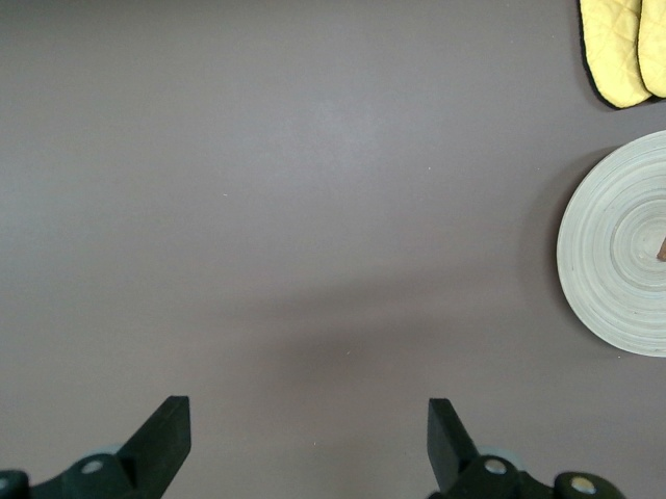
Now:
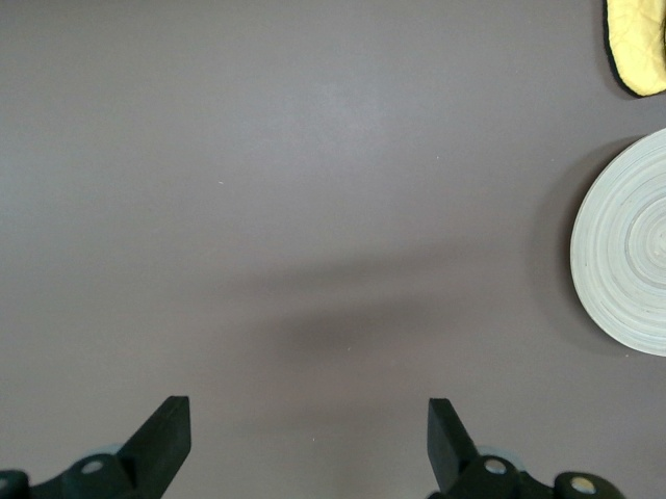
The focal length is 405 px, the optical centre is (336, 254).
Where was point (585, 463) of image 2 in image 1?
[584, 463]
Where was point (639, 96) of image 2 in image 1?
[617, 108]
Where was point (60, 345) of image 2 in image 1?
[71, 352]
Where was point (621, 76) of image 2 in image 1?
[599, 90]
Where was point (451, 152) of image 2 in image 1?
[441, 163]
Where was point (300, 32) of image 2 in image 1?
[297, 55]
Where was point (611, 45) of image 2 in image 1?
[588, 61]
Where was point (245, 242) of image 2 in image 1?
[247, 251]
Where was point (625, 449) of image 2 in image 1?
[621, 451]
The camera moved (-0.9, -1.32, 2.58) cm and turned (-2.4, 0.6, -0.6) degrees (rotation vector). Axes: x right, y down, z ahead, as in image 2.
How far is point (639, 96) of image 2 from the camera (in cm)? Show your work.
Same point in image 1: (617, 108)
Lens distortion: small
Without the rotation = (617, 108) rotated by (2.4, -0.6, 0.6) degrees = (617, 93)
Shift in x = 617 - 639 = -22 px
Pixels from centre = 617 - 336 = 281 px
Depth = (focal length · move right - pixels from centre · move ahead) / shift = (405 · (-0.9) - 281 · 2.58) / (-22) = (-364.5 - 724.98) / (-22) = -1089.48 / (-22) = 49.5 cm
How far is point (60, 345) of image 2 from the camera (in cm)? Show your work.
Same point in image 1: (71, 352)
Lens distortion: small
Without the rotation = (71, 352) rotated by (2.4, -0.6, 0.6) degrees = (66, 332)
Shift in y = 332 - 345 = -13 px
Pixels from centre = 332 - 254 = 78 px
Depth = (focal length · move down - pixels from centre · move ahead) / shift = (405 · (-1.32) - 78 · 2.58) / (-13) = (-534.6 - 201.24) / (-13) = -735.84 / (-13) = 56.6 cm
